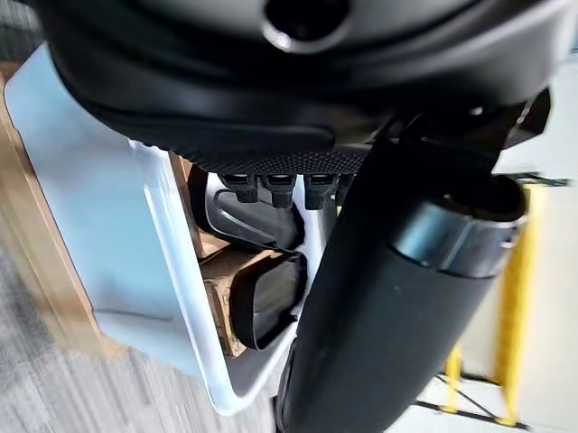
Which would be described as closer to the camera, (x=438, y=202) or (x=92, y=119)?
(x=438, y=202)

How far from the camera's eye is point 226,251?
1.539ft

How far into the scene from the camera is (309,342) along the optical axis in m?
0.069

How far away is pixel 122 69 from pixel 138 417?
3.289ft

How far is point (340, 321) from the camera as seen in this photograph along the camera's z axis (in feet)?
0.201

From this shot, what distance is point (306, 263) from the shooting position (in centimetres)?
62.6

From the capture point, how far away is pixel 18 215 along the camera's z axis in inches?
18.30

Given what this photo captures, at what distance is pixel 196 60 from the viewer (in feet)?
0.156

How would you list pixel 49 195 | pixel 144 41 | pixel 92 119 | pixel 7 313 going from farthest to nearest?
pixel 7 313 > pixel 49 195 > pixel 92 119 > pixel 144 41

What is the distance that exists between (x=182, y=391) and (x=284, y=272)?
70.2 centimetres

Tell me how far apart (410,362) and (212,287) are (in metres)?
0.394

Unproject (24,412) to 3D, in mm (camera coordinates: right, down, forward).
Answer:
(-562, 372, 531)

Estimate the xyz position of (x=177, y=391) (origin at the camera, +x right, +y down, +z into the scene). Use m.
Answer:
(-0.408, 0.531, 0.887)

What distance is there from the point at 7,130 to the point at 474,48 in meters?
0.597

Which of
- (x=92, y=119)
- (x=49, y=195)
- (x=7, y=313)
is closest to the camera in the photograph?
(x=92, y=119)

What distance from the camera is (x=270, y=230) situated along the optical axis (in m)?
0.520

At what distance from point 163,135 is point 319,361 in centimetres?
6.6

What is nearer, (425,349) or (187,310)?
(425,349)

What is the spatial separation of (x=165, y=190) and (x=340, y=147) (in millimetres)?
258

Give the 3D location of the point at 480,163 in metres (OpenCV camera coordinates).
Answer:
(0.033, -0.012, 0.051)

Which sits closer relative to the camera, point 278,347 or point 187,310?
point 187,310

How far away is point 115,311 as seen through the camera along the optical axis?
46.5 centimetres

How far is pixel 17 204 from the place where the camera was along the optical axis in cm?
45.4
